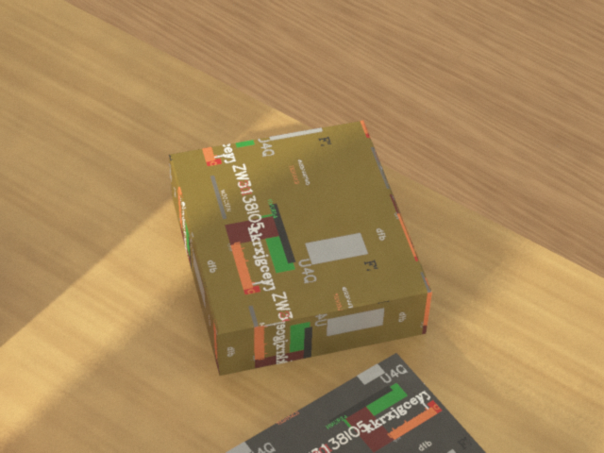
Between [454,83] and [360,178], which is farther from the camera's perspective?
[454,83]

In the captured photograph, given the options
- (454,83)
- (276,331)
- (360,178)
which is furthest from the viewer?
(454,83)

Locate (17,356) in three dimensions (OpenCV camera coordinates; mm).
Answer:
(-105, 48, 520)

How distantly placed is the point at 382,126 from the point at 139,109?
0.862 m

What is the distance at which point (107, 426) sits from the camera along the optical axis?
0.501 metres

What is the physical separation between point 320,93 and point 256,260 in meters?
0.976

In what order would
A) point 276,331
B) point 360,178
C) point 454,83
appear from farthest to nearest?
point 454,83 → point 360,178 → point 276,331

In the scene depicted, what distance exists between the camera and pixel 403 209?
56.8 centimetres

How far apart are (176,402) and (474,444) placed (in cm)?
10.8

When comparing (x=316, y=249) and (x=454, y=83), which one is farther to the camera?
(x=454, y=83)

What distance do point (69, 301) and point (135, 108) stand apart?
10.5 centimetres

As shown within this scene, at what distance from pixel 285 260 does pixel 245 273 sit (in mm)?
16

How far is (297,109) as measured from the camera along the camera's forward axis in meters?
1.463

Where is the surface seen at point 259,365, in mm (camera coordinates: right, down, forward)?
(-16, 51, 516)

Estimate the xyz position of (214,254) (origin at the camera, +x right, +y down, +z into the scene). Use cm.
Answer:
(-3.2, 1.0, 51.7)

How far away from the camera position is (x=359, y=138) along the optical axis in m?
0.556

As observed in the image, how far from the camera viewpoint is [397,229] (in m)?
0.526

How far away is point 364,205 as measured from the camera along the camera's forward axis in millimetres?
534

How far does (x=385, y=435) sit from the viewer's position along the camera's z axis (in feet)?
1.581

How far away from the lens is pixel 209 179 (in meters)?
0.541

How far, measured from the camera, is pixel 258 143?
0.553 meters

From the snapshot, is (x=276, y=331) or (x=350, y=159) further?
(x=350, y=159)

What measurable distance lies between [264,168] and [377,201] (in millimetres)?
46
